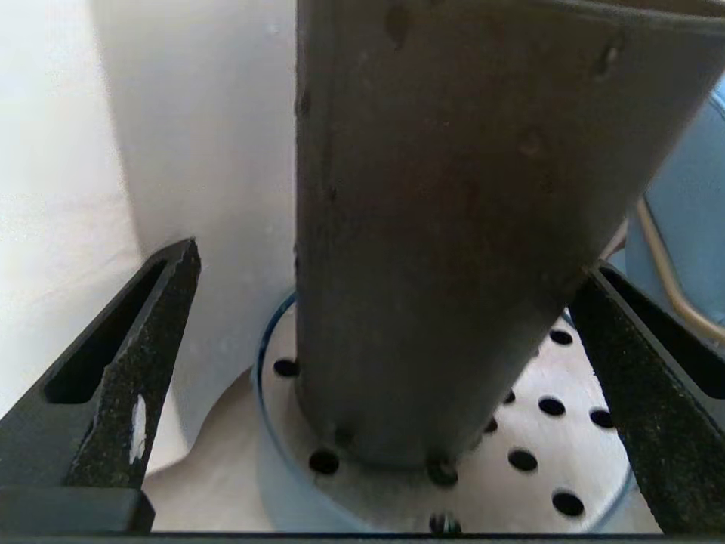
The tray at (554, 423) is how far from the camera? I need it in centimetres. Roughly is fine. 16
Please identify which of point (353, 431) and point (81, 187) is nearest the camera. point (81, 187)
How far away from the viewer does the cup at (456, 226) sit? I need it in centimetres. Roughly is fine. 9
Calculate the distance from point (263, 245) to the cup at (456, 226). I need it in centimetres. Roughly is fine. 10
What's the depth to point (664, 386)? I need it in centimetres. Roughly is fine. 8
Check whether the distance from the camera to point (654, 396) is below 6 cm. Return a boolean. False
